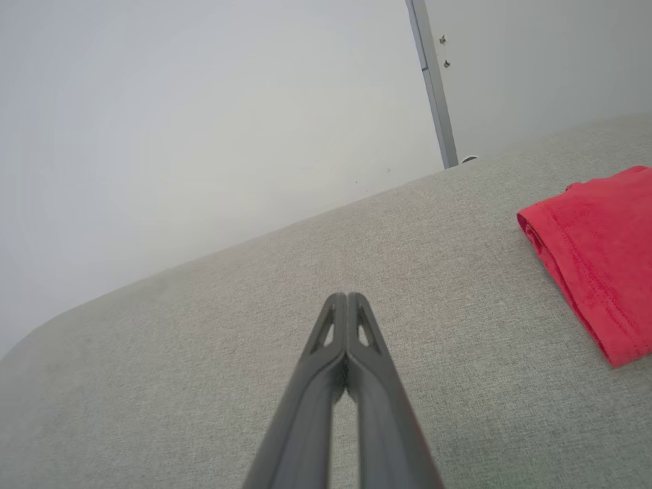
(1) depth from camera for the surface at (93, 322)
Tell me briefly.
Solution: Along the camera's viewing axis, the surface at (93, 322) is 489 mm out.
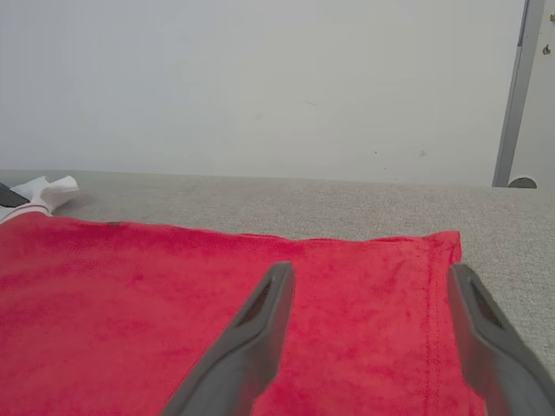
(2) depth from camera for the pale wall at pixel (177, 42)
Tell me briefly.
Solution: Along the camera's viewing axis, the pale wall at pixel (177, 42) is 542 mm out.
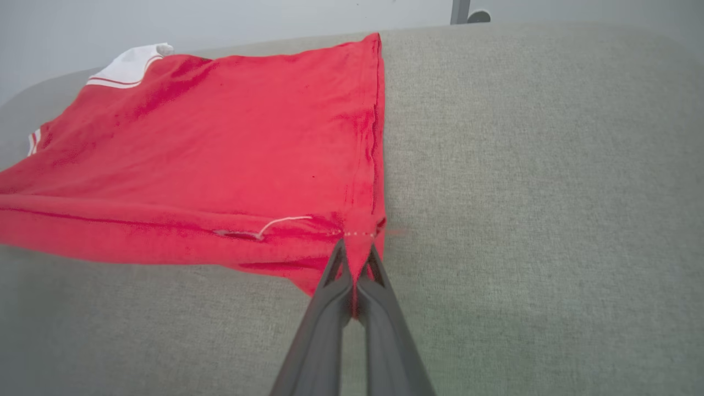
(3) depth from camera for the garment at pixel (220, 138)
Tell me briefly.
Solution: Along the camera's viewing axis, the garment at pixel (220, 138) is 262 mm out.
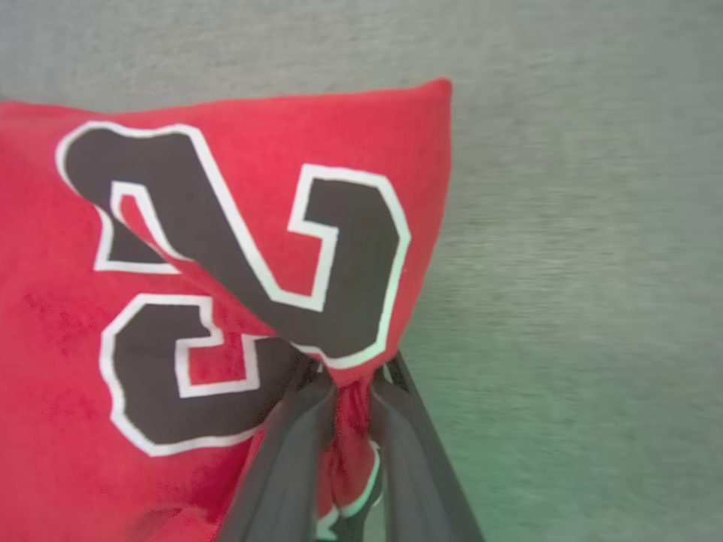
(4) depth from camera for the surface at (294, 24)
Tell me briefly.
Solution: Along the camera's viewing axis, the surface at (294, 24) is 150 mm out.
